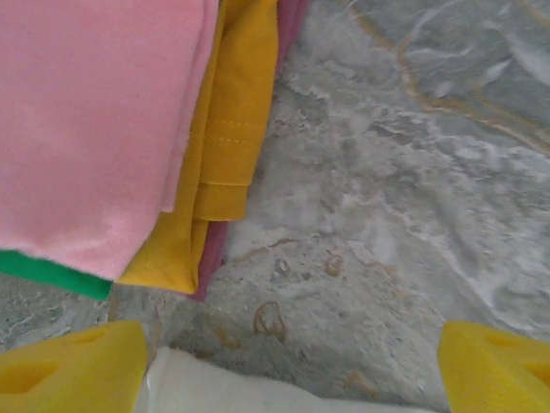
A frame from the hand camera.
Q: Could you estimate how far the spot at pixel x=162, y=70 is from the camera? Give it in centimetres.
A: 10.0 centimetres
Q: 10 centimetres — is the spot at pixel x=517, y=280 closer than that to the camera? (Y/N)
A: N
Q: Distance of the spot at pixel x=53, y=278 from the lens? Give it in centimetres.
A: 11.5 centimetres
Q: what depth is the spot at pixel x=33, y=197 at
Give it in centimetres.
A: 9.5 centimetres
